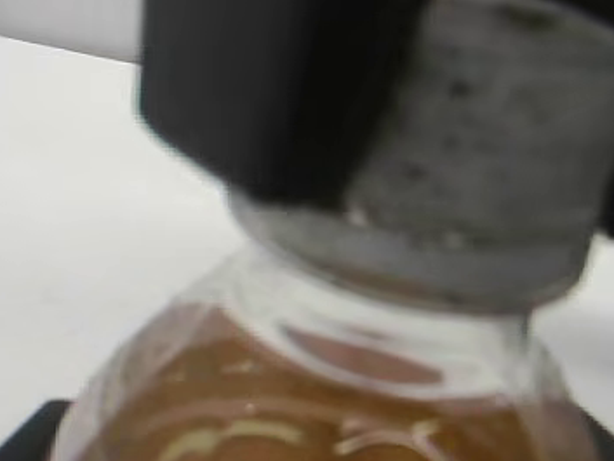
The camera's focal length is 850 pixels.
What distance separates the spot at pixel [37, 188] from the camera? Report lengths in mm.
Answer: about 493 mm
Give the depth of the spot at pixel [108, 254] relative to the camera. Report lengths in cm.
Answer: about 43.6 cm
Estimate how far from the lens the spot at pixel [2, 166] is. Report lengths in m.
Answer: about 0.515 m
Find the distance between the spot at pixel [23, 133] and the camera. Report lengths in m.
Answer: about 0.560 m
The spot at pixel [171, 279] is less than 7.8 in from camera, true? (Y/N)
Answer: N
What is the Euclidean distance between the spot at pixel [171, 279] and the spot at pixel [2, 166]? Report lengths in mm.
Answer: about 162 mm
